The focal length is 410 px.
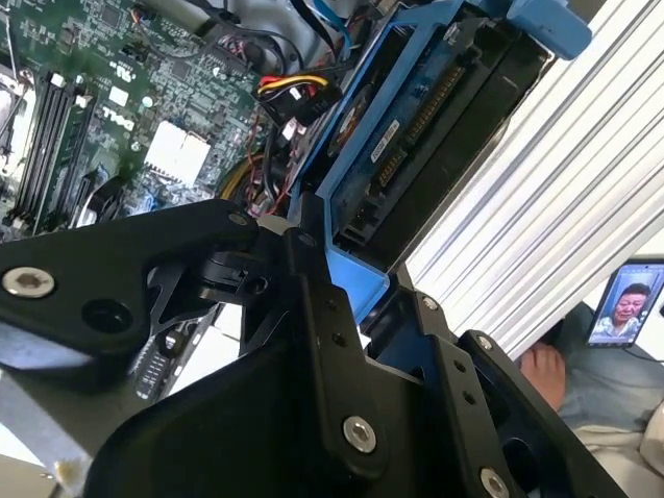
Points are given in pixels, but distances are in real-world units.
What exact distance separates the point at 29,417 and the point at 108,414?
0.010 metres

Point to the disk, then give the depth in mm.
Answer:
(415, 134), 114 mm

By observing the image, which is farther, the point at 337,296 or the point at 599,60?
the point at 599,60

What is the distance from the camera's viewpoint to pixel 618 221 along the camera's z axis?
0.412 meters

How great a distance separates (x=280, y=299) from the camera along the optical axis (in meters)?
0.097

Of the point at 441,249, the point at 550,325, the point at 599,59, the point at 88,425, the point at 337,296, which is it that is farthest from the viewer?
the point at 550,325

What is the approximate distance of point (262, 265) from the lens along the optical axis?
10.7 cm

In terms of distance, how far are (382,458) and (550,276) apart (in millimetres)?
447

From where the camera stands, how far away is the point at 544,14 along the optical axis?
0.099m

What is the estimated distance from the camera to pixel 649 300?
1.923ft

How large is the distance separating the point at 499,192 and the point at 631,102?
13.0 cm

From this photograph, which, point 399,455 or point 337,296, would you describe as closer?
point 399,455

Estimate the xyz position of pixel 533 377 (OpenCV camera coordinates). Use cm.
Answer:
(35.6, 22.8, 72.5)

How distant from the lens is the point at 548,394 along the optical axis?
713 millimetres

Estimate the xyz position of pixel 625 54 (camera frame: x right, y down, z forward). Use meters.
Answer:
(0.245, -0.162, 0.340)

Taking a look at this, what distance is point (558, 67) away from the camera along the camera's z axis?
0.344 metres

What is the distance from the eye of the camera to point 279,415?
0.070 meters

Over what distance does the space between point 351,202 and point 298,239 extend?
0.084 ft
